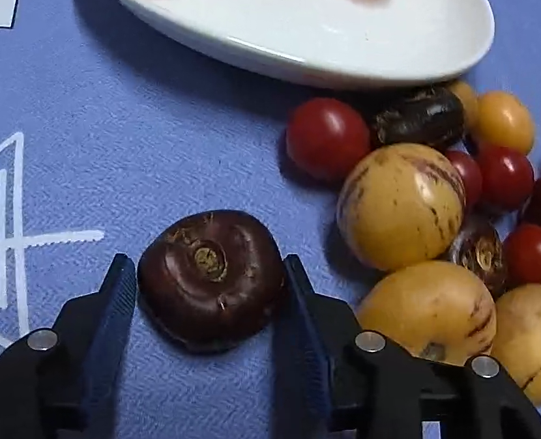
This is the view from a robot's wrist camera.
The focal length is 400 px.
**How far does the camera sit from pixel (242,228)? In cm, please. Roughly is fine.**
~12 cm

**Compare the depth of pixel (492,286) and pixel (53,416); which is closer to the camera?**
pixel (53,416)

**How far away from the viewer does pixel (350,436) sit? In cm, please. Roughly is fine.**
~12 cm

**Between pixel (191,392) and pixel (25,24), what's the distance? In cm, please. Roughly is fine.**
~19 cm

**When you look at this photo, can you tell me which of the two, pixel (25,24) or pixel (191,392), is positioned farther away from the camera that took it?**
pixel (25,24)

